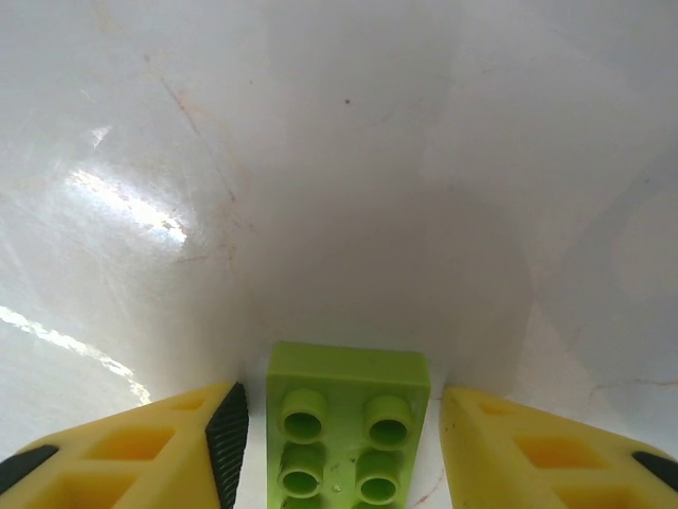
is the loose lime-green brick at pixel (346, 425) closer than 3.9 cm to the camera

no

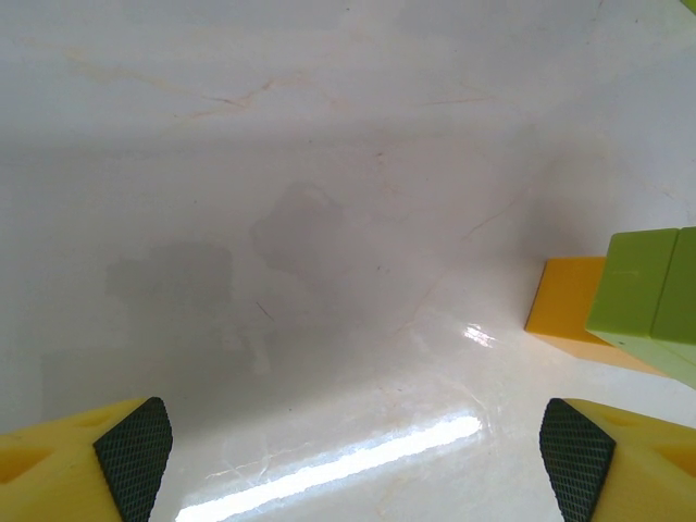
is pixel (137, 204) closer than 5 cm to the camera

no

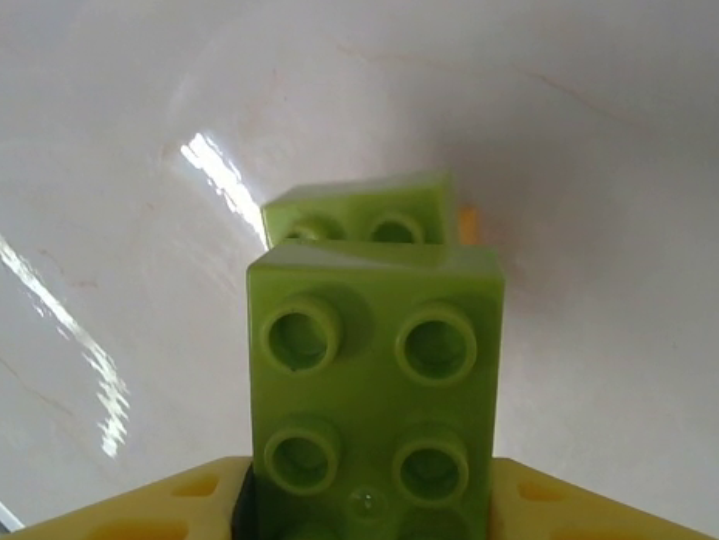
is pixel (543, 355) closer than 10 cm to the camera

no

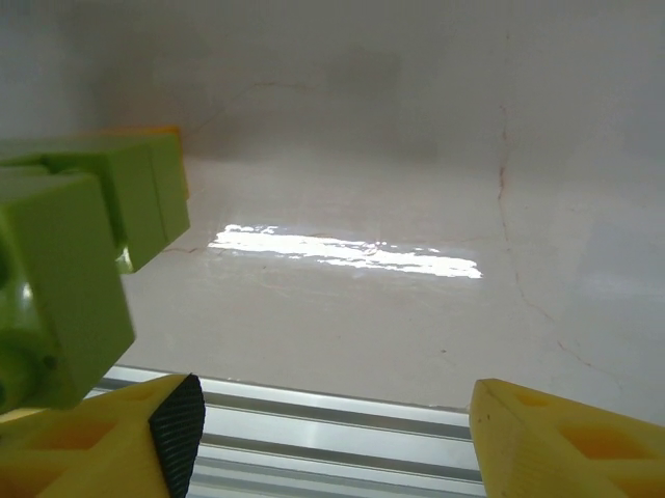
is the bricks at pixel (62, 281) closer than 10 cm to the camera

yes

